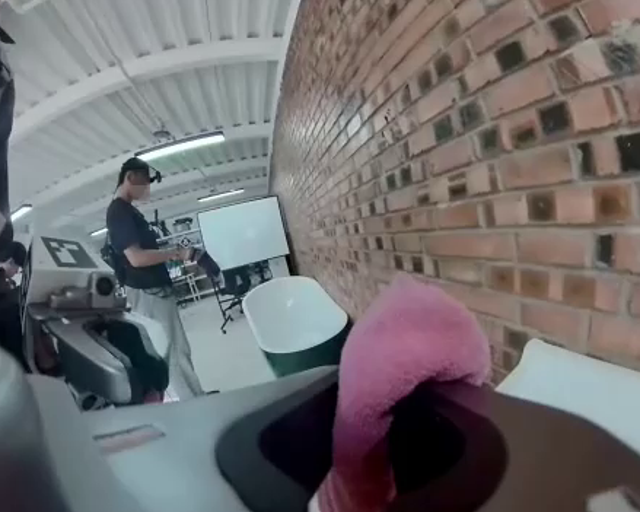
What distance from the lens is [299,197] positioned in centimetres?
192.7

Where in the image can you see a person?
[133, 242]

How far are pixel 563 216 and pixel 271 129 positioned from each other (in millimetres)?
3309

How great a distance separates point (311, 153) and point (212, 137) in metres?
1.933

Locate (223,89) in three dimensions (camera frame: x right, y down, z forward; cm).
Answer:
(-125.5, -201.4, 232.7)

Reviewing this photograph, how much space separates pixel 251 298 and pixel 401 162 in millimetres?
1752

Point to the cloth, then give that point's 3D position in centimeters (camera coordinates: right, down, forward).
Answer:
(397,359), at (2.5, 3.5, 6.6)

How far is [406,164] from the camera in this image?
500 mm

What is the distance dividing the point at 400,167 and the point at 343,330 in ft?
3.185

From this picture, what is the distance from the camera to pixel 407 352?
0.066 meters

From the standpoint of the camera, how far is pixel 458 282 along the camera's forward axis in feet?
1.380

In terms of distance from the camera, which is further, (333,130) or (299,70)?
(299,70)

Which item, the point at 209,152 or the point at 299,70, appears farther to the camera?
the point at 209,152

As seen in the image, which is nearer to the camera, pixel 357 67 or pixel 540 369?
pixel 540 369

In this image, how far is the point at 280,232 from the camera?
10.797 ft

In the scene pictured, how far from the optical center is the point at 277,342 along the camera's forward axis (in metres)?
1.256

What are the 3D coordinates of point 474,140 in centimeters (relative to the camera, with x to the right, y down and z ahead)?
(26.0, -20.6, 30.0)

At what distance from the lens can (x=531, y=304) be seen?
257 mm

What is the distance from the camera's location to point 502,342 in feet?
1.066
